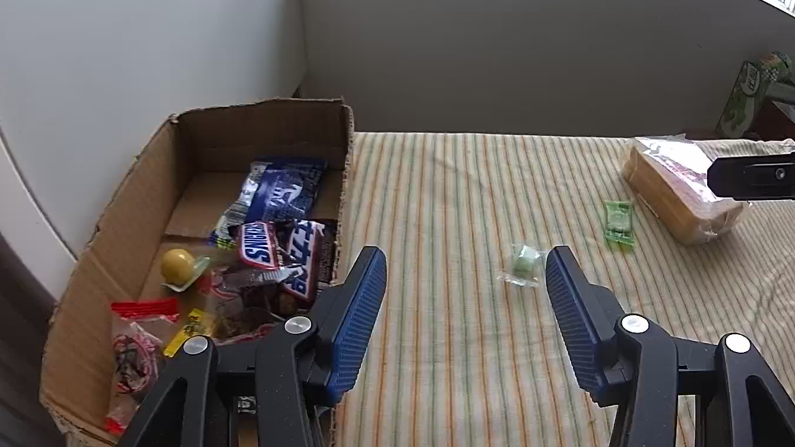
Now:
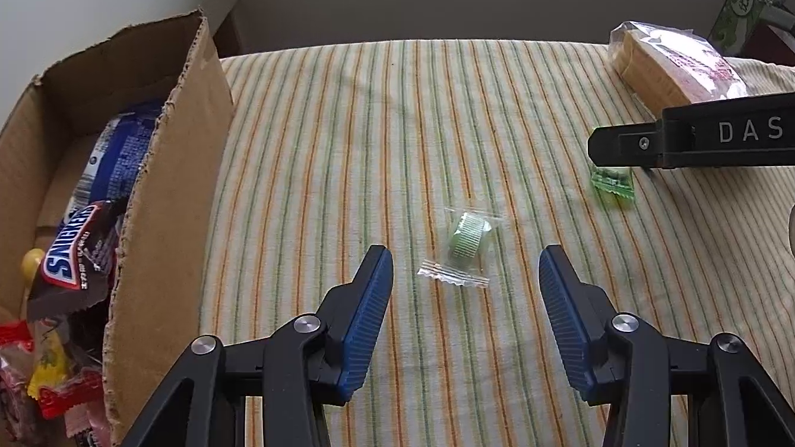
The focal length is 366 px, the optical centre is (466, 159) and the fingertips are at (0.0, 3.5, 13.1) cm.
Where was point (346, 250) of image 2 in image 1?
[449, 268]
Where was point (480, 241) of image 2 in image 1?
[533, 263]
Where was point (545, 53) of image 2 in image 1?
[574, 146]
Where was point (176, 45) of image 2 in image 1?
[318, 121]
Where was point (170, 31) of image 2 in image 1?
[315, 110]
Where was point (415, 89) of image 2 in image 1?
[486, 170]
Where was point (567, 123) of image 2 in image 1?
[587, 196]
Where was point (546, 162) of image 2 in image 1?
[573, 221]
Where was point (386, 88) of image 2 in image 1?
[467, 168]
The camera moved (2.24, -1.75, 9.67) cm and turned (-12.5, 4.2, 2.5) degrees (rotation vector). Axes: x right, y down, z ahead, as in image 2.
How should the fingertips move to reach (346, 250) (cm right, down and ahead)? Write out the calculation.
Match in image 1: (449, 268)
Lens distortion: too large to triangulate
Depth ≈ 14.1 cm
Right of the camera ≈ -4.9 cm
Down from the camera ≈ 3.7 cm
From the fingertips = (right, down, depth) − fingertips = (-4.9, 3.7, 14.1) − (0.0, 3.5, 13.1) = (-4.9, 0.2, 1.0) cm
If I closed now, would that point be between the fingertips? maybe
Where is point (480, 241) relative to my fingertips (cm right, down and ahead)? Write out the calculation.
Match in image 1: (533, 263)
Lens distortion: small
With the camera's turn undone = (533, 263) rotated by (12.5, -4.2, -2.5) degrees = (506, 178)
Shift in y = 178 − 241 = -63 px
Pixels from centre = 178 − 159 = 19 px
Depth = (focal length × move down − pixels from centre × move ahead) ÷ shift = (366 × (-1.75) − 19 × 9.67) ÷ (-63) = (-640.5 − 183.73) ÷ (-63) = -824.23 ÷ (-63) = 13.1 cm
Right of the camera = (x − centre x) × depth ÷ focal length = (480 − 466) × 13.1 ÷ 366 = 0.5 cm
Down from the camera = (y − centre y) × depth ÷ focal length = (241 − 159) × 13.1 ÷ 366 = 2.9 cm
From the fingertips = (right, down, depth) − fingertips = (0.5, 2.9, 13.1) − (0.0, 3.5, 13.1) = (0.5, -0.6, 0.0) cm
If I closed now, would that point be between the fingertips? yes
